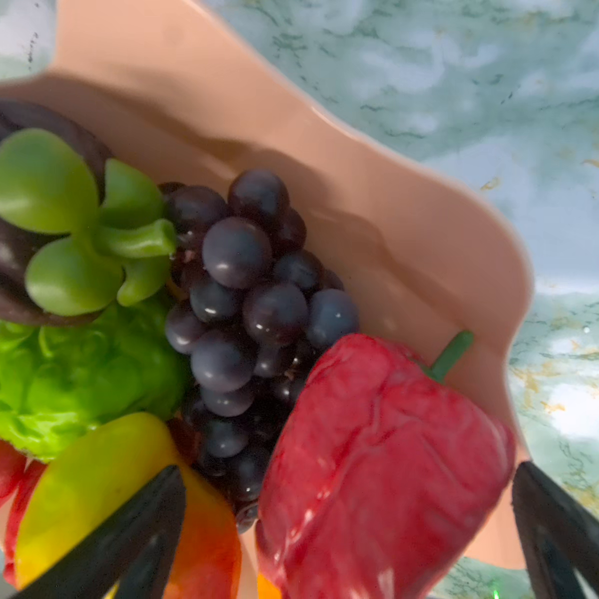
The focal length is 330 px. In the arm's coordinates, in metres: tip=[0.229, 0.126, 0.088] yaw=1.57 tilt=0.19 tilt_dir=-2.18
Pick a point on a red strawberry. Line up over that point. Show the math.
Red strawberry: at (381, 440)
Where the gripper would land: (343, 481)
Error right in the image ≈ 0.010 m
Error up in the image ≈ 0.021 m
Image right, in the arm's axes = (cos(yaw), sin(yaw)) = (cos(1.57), sin(1.57)) = (0.001, 1.000)
Image up, in the arm's axes = (-sin(yaw), cos(yaw)) = (-1.000, 0.001)
Move = error right × image right + error up × image up = 0.010 × (0.001, 1.000) + 0.021 × (-1.000, 0.001) = (-0.021, 0.010) m
New position = tip + move = (0.229, 0.126) + (-0.021, 0.010) = (0.208, 0.136) m
Distance to move = √((-0.021)² + 0.010²) = 0.023 m
Lined up before moving (within 0.02 m)? 0.023 ≥ 0.02, so no
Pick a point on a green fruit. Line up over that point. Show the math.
Green fruit: at (58, 373)
Where the gripper would land: (343, 481)
Error right in the image ≈ -0.090 m
Error up in the image ≈ 0.022 m
Image right, in the arm's axes = (cos(yaw), sin(yaw)) = (cos(1.57), sin(1.57)) = (0.001, 1.000)
Image up, in the arm's axes = (-sin(yaw), cos(yaw)) = (-1.000, 0.001)
Move = error right × image right + error up × image up = -0.090 × (0.001, 1.000) + 0.022 × (-1.000, 0.001) = (-0.022, -0.090) m
New position = tip + move = (0.229, 0.126) + (-0.022, -0.090) = (0.207, 0.036) m
Distance to move = √((-0.022)² + (-0.090)²) = 0.093 m
Lined up before moving (within 0.02 m)? 0.093 ≥ 0.02, so no
